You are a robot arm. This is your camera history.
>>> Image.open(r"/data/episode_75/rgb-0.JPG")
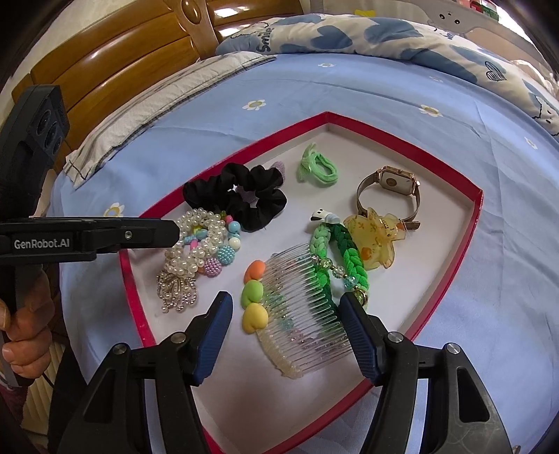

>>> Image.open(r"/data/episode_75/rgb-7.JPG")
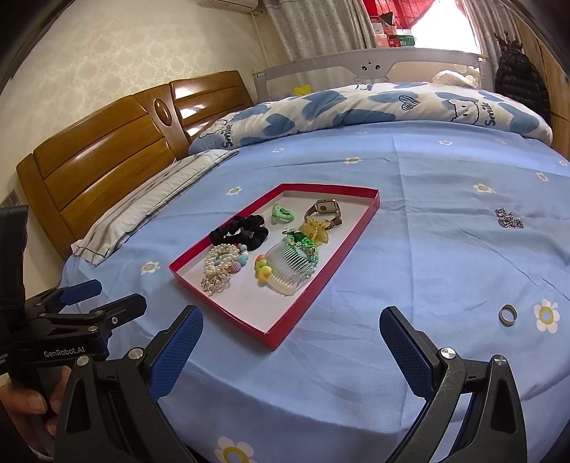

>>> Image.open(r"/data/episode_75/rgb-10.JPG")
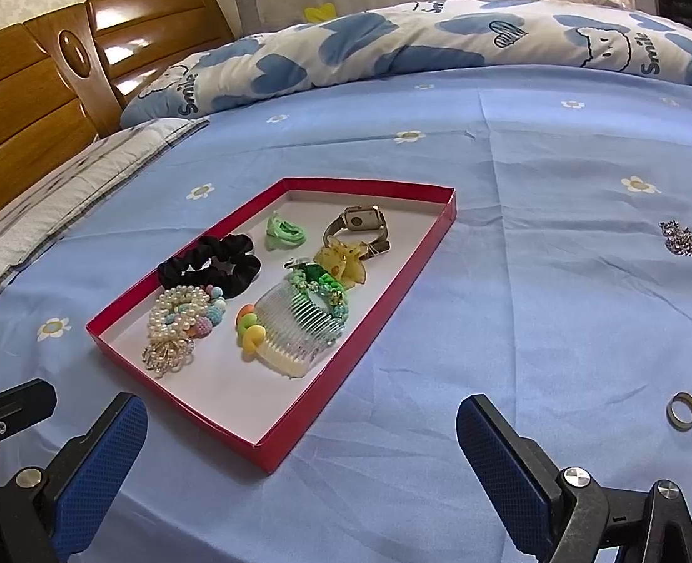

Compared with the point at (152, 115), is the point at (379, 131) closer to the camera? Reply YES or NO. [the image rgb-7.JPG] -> YES.
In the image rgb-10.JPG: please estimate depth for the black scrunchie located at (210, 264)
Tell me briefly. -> Approximately 314 millimeters.
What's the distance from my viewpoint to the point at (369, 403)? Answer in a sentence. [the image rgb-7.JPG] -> That's 121 millimeters.
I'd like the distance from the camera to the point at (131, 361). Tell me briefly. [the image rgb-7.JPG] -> Roughly 57 millimeters.
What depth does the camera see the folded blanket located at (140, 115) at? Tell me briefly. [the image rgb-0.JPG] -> Roughly 391 millimeters.
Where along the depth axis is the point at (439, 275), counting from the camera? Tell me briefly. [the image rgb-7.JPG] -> 197 millimeters or so.
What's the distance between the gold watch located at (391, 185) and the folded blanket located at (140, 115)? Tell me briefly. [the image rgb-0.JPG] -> Around 580 millimeters, point to point.
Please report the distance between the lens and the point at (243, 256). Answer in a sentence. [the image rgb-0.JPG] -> The depth is 162 millimeters.
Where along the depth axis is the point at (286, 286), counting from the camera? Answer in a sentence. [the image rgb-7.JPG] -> The depth is 237 millimeters.
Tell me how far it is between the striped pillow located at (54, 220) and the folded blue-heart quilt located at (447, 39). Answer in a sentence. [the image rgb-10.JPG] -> The distance is about 928 millimeters.
